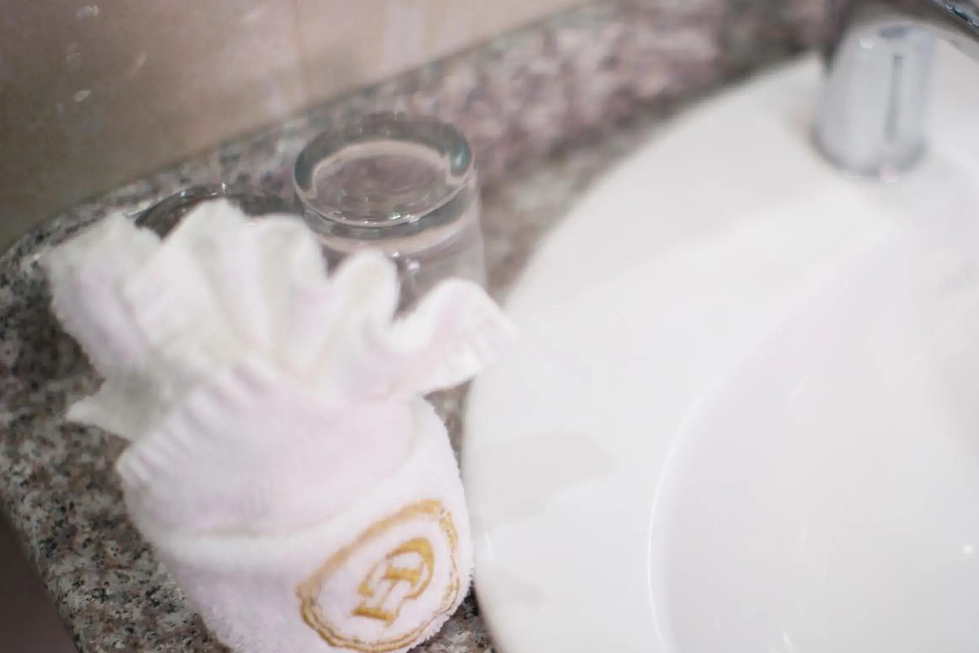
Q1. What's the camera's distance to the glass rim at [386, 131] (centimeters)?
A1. In this image, the depth of the glass rim at [386, 131] is roughly 73.3 cm.

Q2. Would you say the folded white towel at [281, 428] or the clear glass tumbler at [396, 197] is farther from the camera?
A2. Of the folded white towel at [281, 428] and the clear glass tumbler at [396, 197], the more distant from the viewpoint is the clear glass tumbler.

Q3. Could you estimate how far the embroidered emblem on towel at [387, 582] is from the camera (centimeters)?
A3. The embroidered emblem on towel at [387, 582] appears at a camera distance of 61.5 cm.

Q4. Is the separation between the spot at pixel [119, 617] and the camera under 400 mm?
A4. No

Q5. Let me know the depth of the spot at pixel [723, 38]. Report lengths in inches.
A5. The spot at pixel [723, 38] sits 33.6 in from the camera.

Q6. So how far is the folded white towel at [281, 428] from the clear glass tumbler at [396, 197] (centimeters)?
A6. From the folded white towel at [281, 428] to the clear glass tumbler at [396, 197] it is 16.5 cm.

